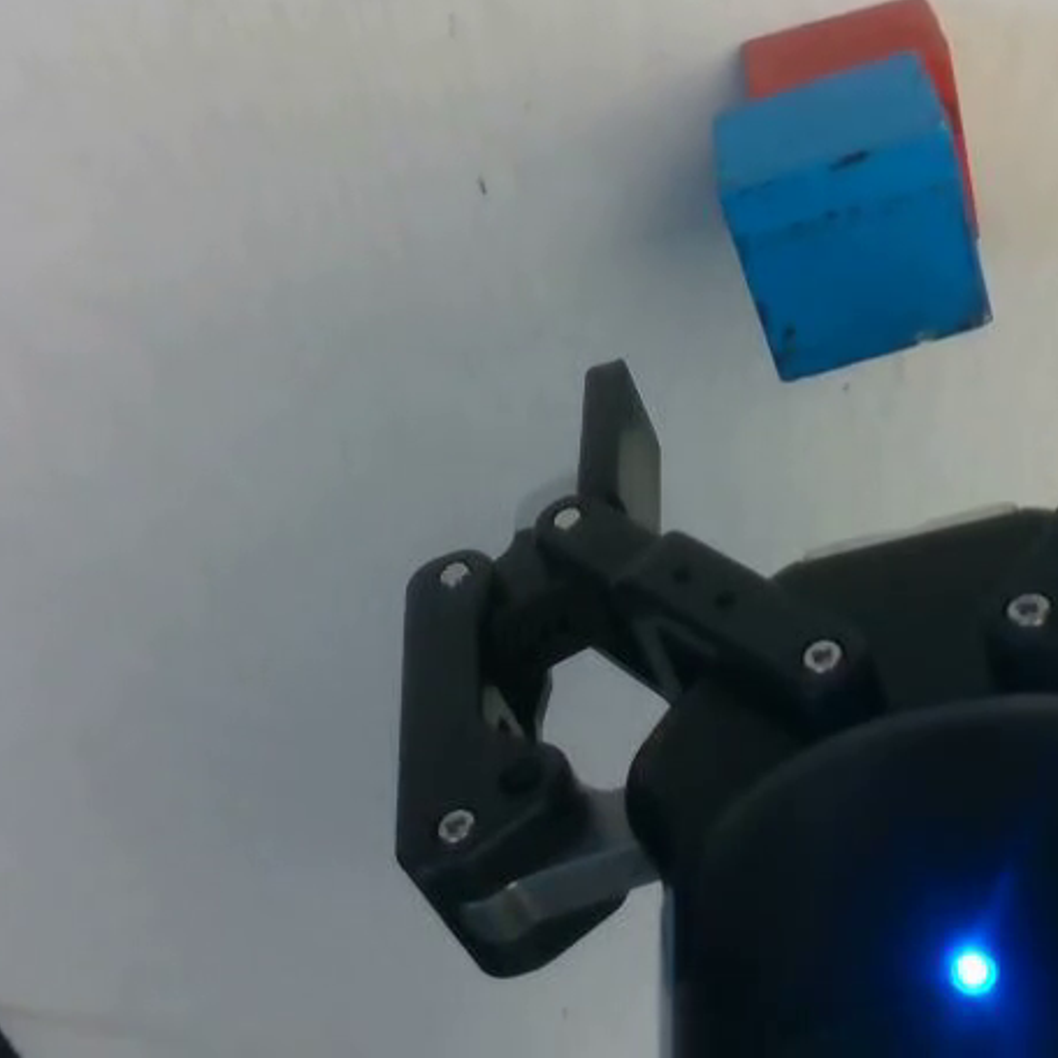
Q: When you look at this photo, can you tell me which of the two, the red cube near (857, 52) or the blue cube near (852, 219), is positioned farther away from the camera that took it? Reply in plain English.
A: Measured from the camera, the farther of the red cube near (857, 52) and the blue cube near (852, 219) is the red cube.
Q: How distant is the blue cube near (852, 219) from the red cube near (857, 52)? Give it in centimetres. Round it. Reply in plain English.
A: Straight-line distance, the red cube near (857, 52) to the blue cube near (852, 219): 7 cm.
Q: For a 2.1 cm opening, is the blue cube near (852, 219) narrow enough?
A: no
